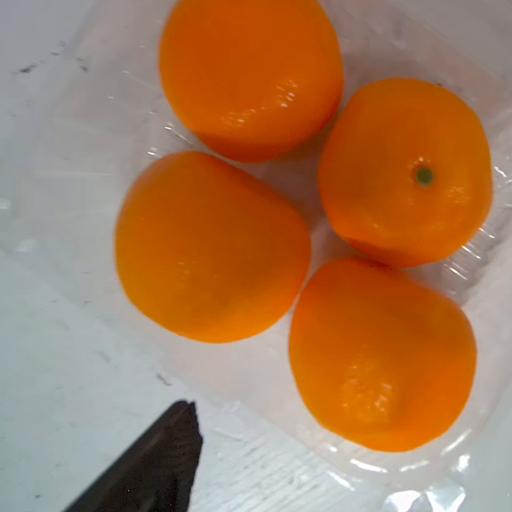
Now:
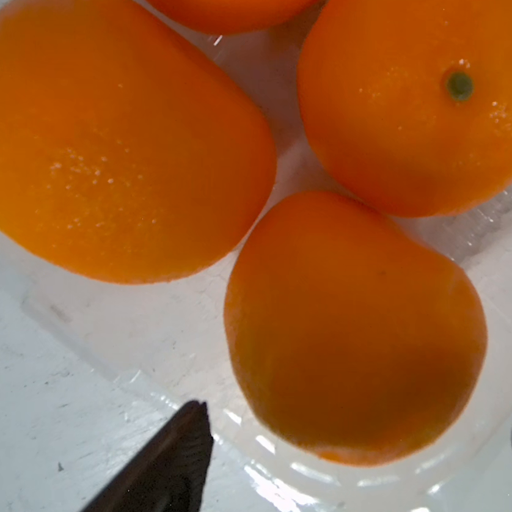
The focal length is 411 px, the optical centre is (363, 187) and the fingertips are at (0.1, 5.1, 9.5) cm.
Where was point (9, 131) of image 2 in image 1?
[156, 253]
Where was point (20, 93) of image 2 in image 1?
[162, 231]
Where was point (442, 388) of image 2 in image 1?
[445, 387]
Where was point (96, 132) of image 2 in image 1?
[202, 247]
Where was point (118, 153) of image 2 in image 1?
[221, 254]
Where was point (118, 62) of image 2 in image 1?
[213, 200]
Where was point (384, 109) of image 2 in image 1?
[377, 200]
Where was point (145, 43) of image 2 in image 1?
[225, 184]
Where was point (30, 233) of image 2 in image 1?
[167, 316]
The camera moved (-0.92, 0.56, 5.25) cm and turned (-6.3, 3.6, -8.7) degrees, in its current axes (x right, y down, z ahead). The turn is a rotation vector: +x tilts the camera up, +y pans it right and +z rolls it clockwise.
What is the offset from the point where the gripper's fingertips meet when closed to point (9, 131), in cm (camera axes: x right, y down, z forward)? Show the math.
Same point in image 1: (156, 253)
Lens distortion: small
Corrected for the turn = (156, 253) rotated by (6.3, -3.6, 8.7) degrees = (120, 174)
Disparity in x = 120 − 9 = 111 px
Pixels from centre = 120 − 363 = -243 px
Depth = (focal length × move right − pixels from centre × move ahead) ÷ disparity = (411 × (-0.92) − (-243) × 5.25) ÷ 111 = (-378.12 − (-1275.75)) ÷ 111 = 897.63 ÷ 111 = 8.1 cm
Right of the camera = (x − centre x) × depth ÷ focal length = (9 − 363) × 8.1 ÷ 411 = -7.0 cm
Down from the camera = (y − centre y) × depth ÷ focal length = (131 − 187) × 8.1 ÷ 411 = -1.1 cm
From the fingertips = (right, down, depth) − fingertips = (-7.0, -1.1, 8.1) − (0.1, 5.1, 9.5) = (-7.1, -6.2, -1.4) cm
Would closing now pinch that exact spot? no
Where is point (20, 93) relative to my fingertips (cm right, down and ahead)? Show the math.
Same point in image 1: (162, 231)
Lens distortion: small
Corrected for the turn = (162, 231) rotated by (6.3, -3.6, 8.7) degrees = (128, 153)
Disparity in x = 128 − 20 = 108 px
Pixels from centre = 128 − 363 = -235 px
Depth = (focal length × move right − pixels from centre × move ahead) ÷ disparity = (411 × (-0.92) − (-235) × 5.25) ÷ 108 = (-378.12 − (-1233.75)) ÷ 108 = 855.63 ÷ 108 = 7.9 cm
Right of the camera = (x − centre x) × depth ÷ focal length = (20 − 363) × 7.9 ÷ 411 = -6.6 cm
Down from the camera = (y − centre y) × depth ÷ focal length = (93 − 187) × 7.9 ÷ 411 = -1.8 cm
From the fingertips = (right, down, depth) − fingertips = (-6.6, -1.8, 7.9) − (0.1, 5.1, 9.5) = (-6.7, -6.9, -1.6) cm
Would closing now pinch that exact spot? no
